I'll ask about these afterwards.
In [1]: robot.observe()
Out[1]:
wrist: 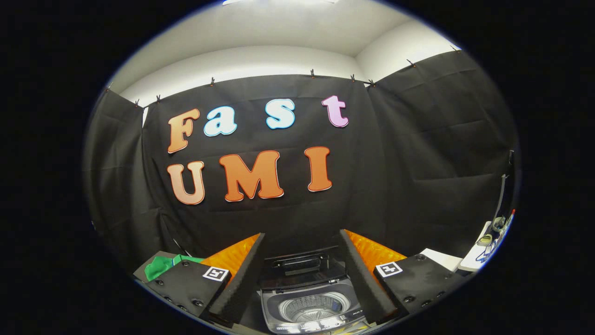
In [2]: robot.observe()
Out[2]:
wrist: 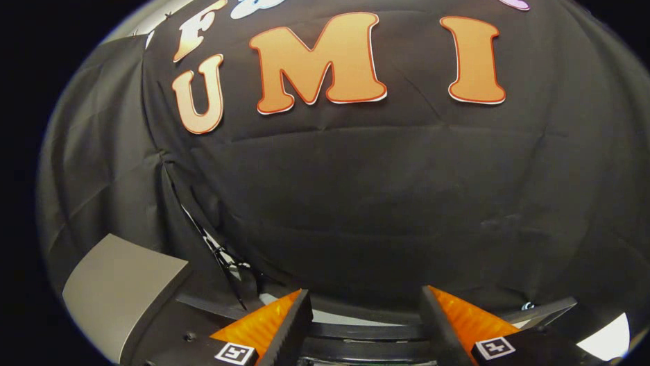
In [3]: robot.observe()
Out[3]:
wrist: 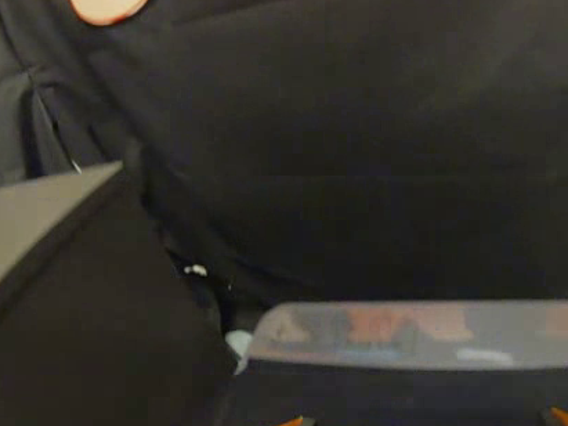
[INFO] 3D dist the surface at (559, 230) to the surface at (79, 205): 757 mm
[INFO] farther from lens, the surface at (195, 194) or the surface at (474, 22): The surface at (195, 194)
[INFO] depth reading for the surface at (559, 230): 694 mm
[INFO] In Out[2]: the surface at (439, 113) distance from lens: 484 mm
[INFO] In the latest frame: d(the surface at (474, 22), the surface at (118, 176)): 544 mm
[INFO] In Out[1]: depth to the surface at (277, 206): 873 mm
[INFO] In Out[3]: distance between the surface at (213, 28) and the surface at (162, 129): 285 mm
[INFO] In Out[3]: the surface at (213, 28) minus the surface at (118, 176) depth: 396 mm
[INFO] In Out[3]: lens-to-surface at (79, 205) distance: 294 mm
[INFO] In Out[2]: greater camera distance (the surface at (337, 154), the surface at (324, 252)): The surface at (324, 252)
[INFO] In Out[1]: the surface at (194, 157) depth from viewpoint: 760 mm
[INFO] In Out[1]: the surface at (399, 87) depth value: 865 mm
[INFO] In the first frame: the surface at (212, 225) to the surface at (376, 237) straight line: 1233 mm
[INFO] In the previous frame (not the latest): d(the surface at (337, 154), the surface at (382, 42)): 379 mm
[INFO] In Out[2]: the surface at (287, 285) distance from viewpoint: 1044 mm
